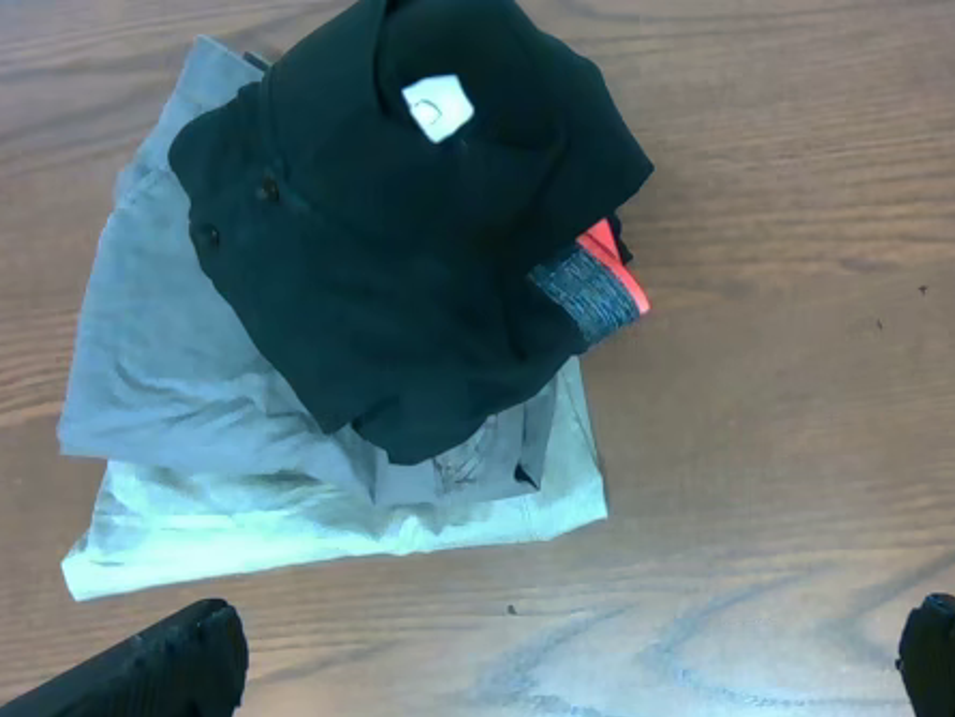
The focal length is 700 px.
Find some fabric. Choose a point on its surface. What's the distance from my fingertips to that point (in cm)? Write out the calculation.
Where the fingertips would meet: pixel (568, 634), depth: about 9.5 cm
Fabric: pixel (372, 235), depth: about 33.9 cm
Forward = object depth - fingertip depth = 33.9 - 9.5 = 24.4 cm
Right of the fingertips: about -9.8 cm
Down from the fingertips: about -10.8 cm
Distance = sqrt(forward^2 + right^2 + down^2) = sqrt(24.4^2 + (-9.8)^2 + (-10.8)^2) = 28.4 cm
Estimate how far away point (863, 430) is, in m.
0.440
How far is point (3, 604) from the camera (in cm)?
45.4
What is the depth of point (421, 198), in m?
0.342
